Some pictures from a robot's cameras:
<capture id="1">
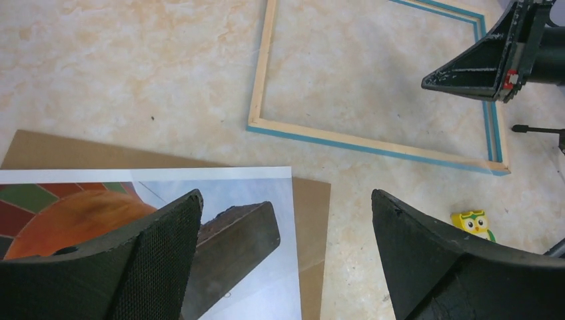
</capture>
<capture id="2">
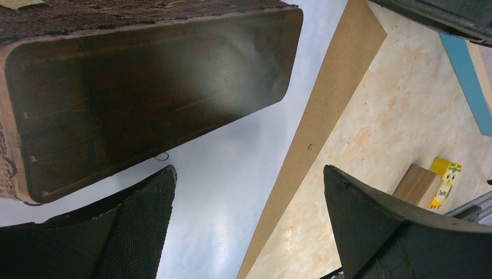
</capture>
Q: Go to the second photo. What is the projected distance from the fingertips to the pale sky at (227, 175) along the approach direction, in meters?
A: 0.014 m
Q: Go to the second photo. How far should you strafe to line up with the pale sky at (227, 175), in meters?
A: left 0.016 m
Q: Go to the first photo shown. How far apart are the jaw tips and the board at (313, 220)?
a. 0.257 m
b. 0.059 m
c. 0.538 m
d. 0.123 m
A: a
